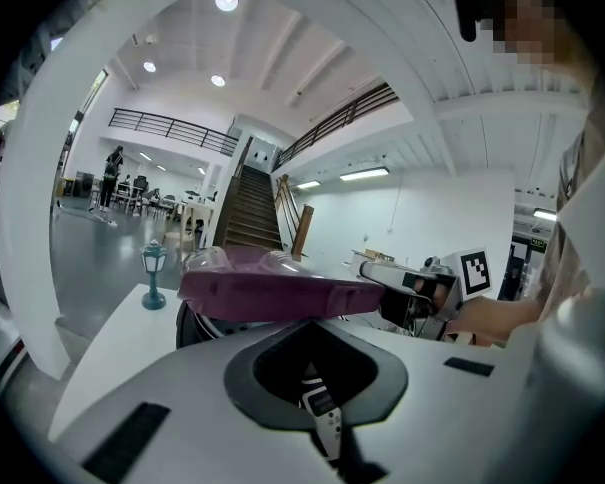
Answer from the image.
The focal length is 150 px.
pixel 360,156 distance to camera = 266 centimetres.
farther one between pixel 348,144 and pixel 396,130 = Pixel 348,144.
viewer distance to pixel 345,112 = 258 centimetres.
